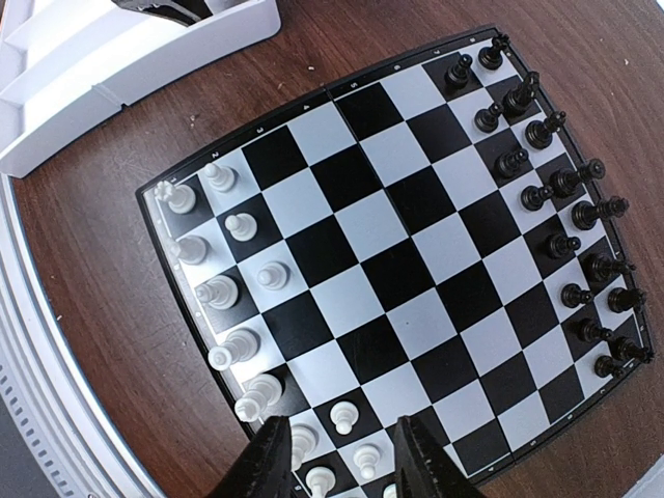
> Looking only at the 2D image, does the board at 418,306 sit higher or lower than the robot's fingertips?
higher
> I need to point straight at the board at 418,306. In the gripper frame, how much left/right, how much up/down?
1.7in right, then 0.8in down
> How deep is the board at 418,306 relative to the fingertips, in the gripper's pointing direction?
approximately 4.0in
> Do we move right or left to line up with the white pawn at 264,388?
left
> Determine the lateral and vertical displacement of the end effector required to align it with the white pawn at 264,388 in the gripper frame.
1.7in left, then 2.2in down
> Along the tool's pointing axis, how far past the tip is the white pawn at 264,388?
approximately 2.8in
